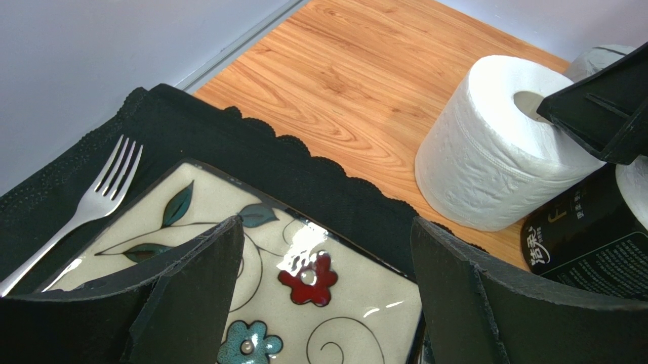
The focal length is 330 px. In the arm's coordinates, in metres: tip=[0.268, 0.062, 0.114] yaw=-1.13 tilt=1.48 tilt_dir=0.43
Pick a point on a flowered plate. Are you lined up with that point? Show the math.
Flowered plate: at (283, 316)
Going straight down, the gripper lands at: (304, 286)
Error right in the picture ≈ -0.012 m
Error up in the picture ≈ -0.020 m
Picture right, in the arm's axes = (cos(yaw), sin(yaw)) = (cos(-1.13), sin(-1.13)) = (0.427, -0.904)
Picture up, in the arm's axes = (-sin(yaw), cos(yaw)) = (0.904, 0.427)
Move = error right × picture right + error up × picture up = -0.012 × (0.427, -0.904) + (-0.020) × (0.904, 0.427) = (-0.023, 0.002) m
New position = tip + move = (0.268, 0.062) + (-0.023, 0.002) = (0.245, 0.064) m
Distance to move = √((-0.023)² + 0.002²) = 0.023 m
Lined up (within 0.02 m)? 0.023 ≥ 0.02, so no
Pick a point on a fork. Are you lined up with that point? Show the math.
Fork: at (84, 213)
Going straight down, the gripper lands at: (304, 286)
Error right in the picture ≈ -0.159 m
Error up in the picture ≈ 0.043 m
Picture right, in the arm's axes = (cos(yaw), sin(yaw)) = (cos(-1.13), sin(-1.13)) = (0.427, -0.904)
Picture up, in the arm's axes = (-sin(yaw), cos(yaw)) = (0.904, 0.427)
Move = error right × picture right + error up × picture up = -0.159 × (0.427, -0.904) + 0.043 × (0.904, 0.427) = (-0.029, 0.162) m
New position = tip + move = (0.268, 0.062) + (-0.029, 0.162) = (0.239, 0.224) m
Distance to move = √((-0.029)² + 0.162²) = 0.165 m
Lined up (within 0.02 m)? 0.165 ≥ 0.02, so no
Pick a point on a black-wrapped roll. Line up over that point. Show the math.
Black-wrapped roll: at (585, 242)
Going straight down, the gripper lands at: (304, 286)
Error right in the picture ≈ 0.192 m
Error up in the picture ≈ 0.029 m
Picture right, in the arm's axes = (cos(yaw), sin(yaw)) = (cos(-1.13), sin(-1.13)) = (0.427, -0.904)
Picture up, in the arm's axes = (-sin(yaw), cos(yaw)) = (0.904, 0.427)
Move = error right × picture right + error up × picture up = 0.192 × (0.427, -0.904) + 0.029 × (0.904, 0.427) = (0.108, -0.161) m
New position = tip + move = (0.268, 0.062) + (0.108, -0.161) = (0.376, -0.099) m
Distance to move = √(0.108² + (-0.161)²) = 0.194 m
Already lined up (within 0.02 m)? 0.194 ≥ 0.02, so no
